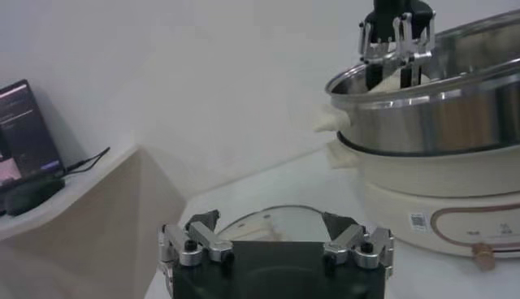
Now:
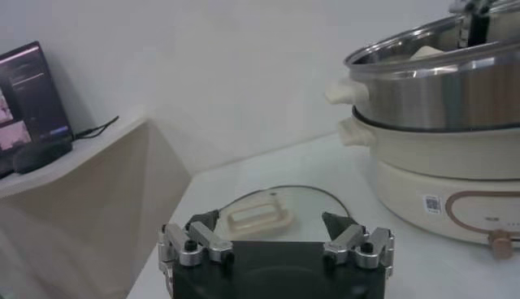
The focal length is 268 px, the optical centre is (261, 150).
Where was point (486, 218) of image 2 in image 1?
[467, 232]
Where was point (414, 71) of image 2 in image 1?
[391, 101]
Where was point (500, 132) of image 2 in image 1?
[470, 155]
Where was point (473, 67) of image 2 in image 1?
[442, 97]
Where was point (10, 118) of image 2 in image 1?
[0, 156]
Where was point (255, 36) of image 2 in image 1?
[240, 62]
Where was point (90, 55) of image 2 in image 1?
[79, 89]
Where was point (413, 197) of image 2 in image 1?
[400, 214]
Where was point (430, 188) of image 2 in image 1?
[414, 206]
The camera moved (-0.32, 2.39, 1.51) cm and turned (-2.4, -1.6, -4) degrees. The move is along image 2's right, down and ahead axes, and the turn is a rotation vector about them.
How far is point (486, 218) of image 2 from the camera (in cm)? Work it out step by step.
Same point in image 1: (467, 232)
Lens distortion: small
Without the rotation = (467, 232) rotated by (2.4, 1.6, 4) degrees = (470, 236)
Parallax in y = 236 - 218 = 18 px
Pixels from centre = 236 - 150 = 86 px
Depth = (focal length × move down - pixels from centre × move ahead) / parallax = (268 × 2.39 - 86 × 1.51) / 18 = (640.52 - 129.86) / 18 = 510.66 / 18 = 28.4 cm
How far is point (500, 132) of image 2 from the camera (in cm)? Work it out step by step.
Same point in image 1: (470, 155)
Lens distortion: small
Without the rotation = (470, 155) rotated by (2.4, 1.6, 4) degrees = (482, 159)
Parallax in y = 159 - 132 = 27 px
Pixels from centre = 159 - 150 = 9 px
Depth = (focal length × move down - pixels from centre × move ahead) / parallax = (268 × 2.39 - 9 × 1.51) / 27 = (640.52 - 13.59) / 27 = 626.93 / 27 = 23.2 cm
